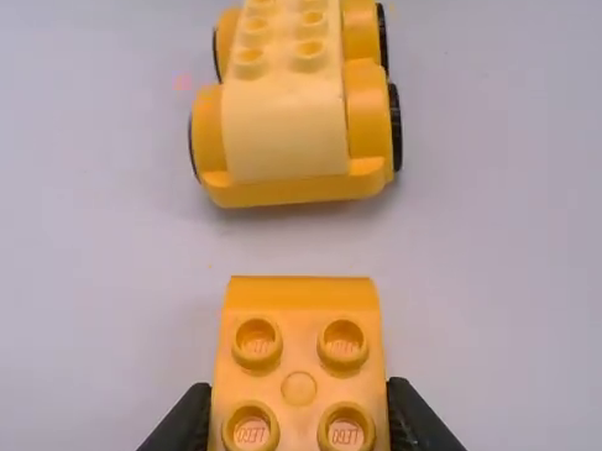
Measured from the camera, point (474, 110) is 0.17 m away.
The distance separating point (115, 116) and point (182, 250) is roughly 0.08 m.
Comparing point (68, 32) and point (68, 414), the more distant object is point (68, 32).
The distance between the lens and point (500, 99) is 0.17 m.
From where the picture was taken, point (461, 337) is about 0.12 m away.
The picture puts point (115, 116) at a depth of 0.20 m.
From the lens, point (182, 250) is about 0.15 m away.
